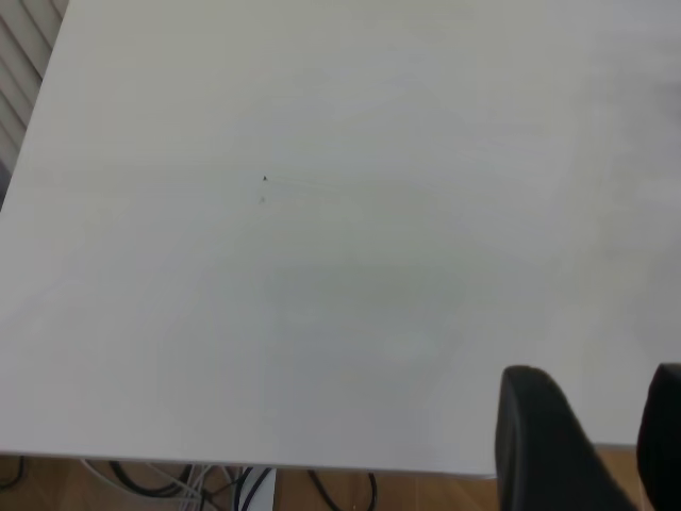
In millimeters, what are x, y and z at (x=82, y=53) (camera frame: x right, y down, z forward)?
(-251, -199, 624)

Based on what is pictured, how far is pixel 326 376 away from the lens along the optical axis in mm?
477

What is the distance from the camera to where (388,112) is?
575 mm

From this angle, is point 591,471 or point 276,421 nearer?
point 591,471

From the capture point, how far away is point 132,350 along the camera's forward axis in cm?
49.5

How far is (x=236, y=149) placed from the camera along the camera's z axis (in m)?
0.567

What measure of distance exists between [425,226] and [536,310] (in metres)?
0.109

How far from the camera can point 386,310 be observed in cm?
49.6

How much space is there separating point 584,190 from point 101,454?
419 mm

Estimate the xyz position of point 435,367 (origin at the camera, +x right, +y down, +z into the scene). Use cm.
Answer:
(6.4, 7.6, 47.5)

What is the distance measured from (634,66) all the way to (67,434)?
55.3 centimetres

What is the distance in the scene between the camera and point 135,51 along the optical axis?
621mm

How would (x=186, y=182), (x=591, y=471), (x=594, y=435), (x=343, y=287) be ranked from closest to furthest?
1. (x=591, y=471)
2. (x=594, y=435)
3. (x=343, y=287)
4. (x=186, y=182)

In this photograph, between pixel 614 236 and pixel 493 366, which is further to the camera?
pixel 614 236

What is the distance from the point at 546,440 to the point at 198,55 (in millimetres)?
590

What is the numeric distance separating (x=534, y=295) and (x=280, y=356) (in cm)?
19.7

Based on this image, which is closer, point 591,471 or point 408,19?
point 591,471

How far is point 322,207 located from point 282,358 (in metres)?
0.132

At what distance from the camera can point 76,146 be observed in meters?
0.578

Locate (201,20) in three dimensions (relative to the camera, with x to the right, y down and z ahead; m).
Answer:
(-0.141, -0.234, 0.633)

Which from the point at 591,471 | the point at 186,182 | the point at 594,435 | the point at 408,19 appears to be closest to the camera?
the point at 591,471

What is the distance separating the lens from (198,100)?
59.2cm

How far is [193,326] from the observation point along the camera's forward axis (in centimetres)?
50.0
